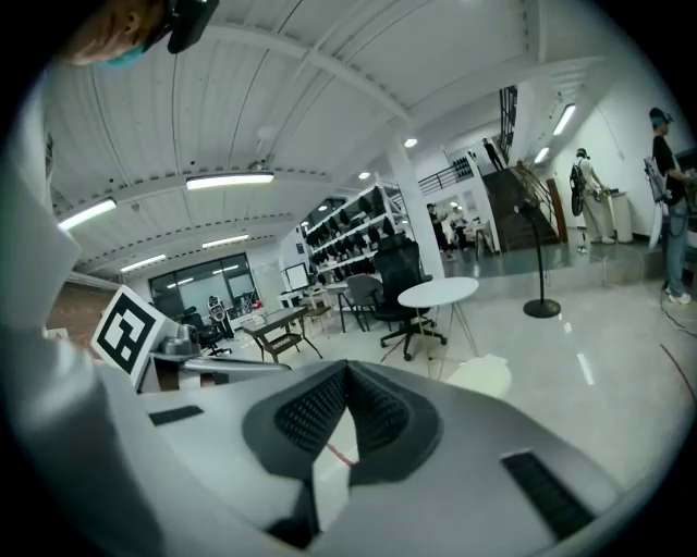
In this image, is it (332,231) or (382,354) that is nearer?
(382,354)

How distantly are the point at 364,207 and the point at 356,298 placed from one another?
1.218 m

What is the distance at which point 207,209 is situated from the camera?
246.4 cm

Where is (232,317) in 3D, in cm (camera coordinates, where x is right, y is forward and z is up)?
(-345.8, 413.0, -109.4)

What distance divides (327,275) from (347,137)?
2.412m

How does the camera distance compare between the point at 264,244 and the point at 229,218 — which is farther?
the point at 264,244

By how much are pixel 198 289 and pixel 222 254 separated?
127.5cm

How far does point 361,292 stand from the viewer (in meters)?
1.925

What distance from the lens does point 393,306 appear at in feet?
5.043

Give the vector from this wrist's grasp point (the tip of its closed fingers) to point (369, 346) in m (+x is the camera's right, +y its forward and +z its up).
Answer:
(0.213, 1.666, -0.701)

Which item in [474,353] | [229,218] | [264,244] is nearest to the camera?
[474,353]

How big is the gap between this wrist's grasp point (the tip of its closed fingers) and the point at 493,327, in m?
1.857

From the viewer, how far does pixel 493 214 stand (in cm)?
284.6

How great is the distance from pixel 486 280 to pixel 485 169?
7.249 meters

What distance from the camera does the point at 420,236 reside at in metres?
2.191

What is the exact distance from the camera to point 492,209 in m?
2.839

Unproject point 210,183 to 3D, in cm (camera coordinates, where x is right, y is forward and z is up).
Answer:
(-173.6, 149.1, 119.2)

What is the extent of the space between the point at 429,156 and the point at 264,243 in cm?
807.3

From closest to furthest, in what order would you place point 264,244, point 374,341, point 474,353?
1. point 474,353
2. point 374,341
3. point 264,244

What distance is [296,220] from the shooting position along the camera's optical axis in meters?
4.354

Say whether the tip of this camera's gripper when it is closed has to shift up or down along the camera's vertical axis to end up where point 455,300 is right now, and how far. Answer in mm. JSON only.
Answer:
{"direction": "down", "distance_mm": 48}

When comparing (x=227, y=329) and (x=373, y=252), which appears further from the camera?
(x=227, y=329)

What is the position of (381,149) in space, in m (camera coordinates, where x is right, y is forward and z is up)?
(0.475, 2.168, 2.043)

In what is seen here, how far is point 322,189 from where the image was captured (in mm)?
3273

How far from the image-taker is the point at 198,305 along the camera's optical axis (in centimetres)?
370.4

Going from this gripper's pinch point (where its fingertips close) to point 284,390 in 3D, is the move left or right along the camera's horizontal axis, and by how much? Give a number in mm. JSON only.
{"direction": "left", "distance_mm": 28}

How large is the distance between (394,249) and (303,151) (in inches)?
81.87
